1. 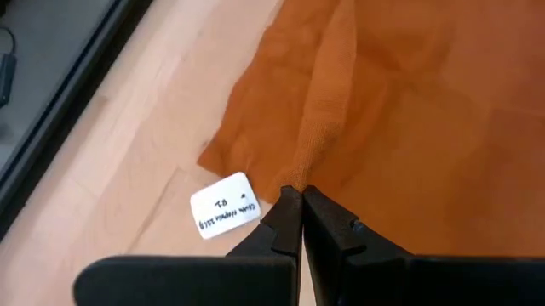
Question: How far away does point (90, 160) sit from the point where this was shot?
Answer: About 238 mm

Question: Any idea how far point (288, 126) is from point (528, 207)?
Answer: About 152 mm

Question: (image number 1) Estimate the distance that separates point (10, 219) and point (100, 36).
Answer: About 180 mm

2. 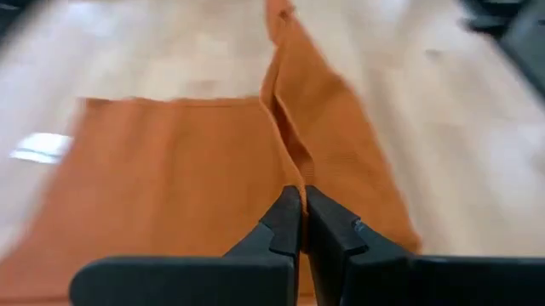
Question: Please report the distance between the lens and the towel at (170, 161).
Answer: About 283 mm

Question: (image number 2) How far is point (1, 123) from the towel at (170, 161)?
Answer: About 225 mm

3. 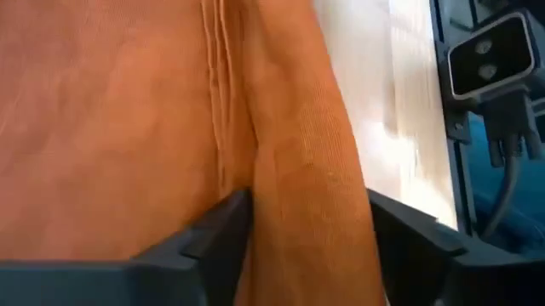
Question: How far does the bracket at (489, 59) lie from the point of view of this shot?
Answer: About 169 mm

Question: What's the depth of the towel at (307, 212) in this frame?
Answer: About 89 mm

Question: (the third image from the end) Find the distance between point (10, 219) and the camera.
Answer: About 242 mm

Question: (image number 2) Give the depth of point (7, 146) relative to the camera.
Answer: About 303 mm

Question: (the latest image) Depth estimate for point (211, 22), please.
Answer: About 127 mm

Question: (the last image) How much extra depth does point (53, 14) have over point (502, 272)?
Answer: About 58 mm

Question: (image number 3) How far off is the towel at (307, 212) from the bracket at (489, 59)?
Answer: About 166 mm

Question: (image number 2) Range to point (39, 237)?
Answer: About 241 mm

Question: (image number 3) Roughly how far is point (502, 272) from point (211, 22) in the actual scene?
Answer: About 133 mm

